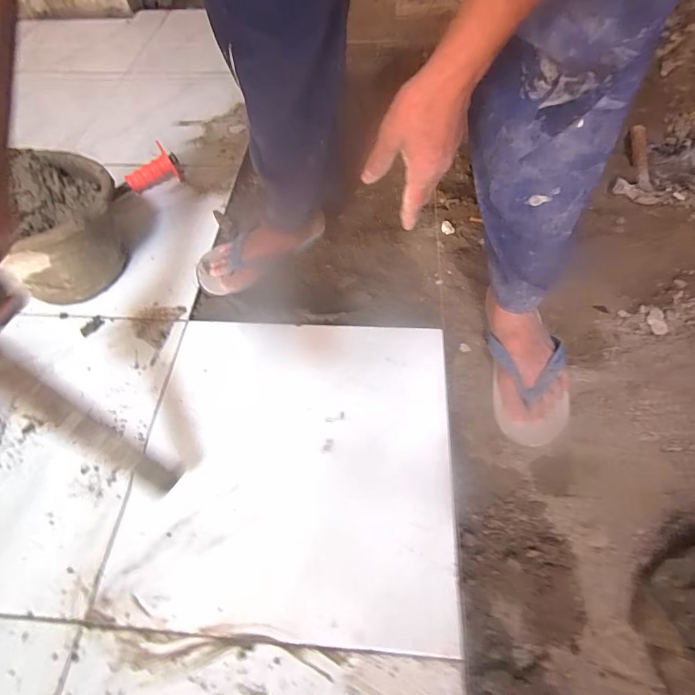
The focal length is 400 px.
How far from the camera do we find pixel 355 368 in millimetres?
568

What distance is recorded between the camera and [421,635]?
0.409 m

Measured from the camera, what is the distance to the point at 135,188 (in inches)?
30.96

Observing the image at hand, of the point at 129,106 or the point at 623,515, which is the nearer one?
the point at 623,515

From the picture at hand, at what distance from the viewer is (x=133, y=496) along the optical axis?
49.5 cm

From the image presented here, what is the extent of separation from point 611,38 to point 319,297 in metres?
0.456

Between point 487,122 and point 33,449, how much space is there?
2.288 feet

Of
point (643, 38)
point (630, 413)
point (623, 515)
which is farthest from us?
point (630, 413)

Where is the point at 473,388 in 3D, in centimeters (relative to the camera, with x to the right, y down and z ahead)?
(18.0, 5.9, 57.4)

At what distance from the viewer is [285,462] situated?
1.668 ft

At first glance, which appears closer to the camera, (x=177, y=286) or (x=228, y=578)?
(x=228, y=578)

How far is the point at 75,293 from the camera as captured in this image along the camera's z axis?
2.104 ft

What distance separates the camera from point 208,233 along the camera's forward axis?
0.747 metres

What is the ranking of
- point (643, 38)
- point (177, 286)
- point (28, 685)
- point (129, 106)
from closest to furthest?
point (643, 38), point (28, 685), point (177, 286), point (129, 106)

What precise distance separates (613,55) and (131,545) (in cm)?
67.5

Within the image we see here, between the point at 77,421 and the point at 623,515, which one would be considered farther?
the point at 623,515

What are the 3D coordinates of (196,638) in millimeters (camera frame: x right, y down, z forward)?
(-158, 304, 420)

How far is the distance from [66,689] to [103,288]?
53.4cm

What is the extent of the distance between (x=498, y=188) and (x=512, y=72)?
116mm

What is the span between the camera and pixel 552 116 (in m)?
0.384

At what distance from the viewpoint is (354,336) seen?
1.948ft

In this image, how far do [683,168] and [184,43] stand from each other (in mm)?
1375

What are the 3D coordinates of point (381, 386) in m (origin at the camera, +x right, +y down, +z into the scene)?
(0.047, 0.055, 0.557)
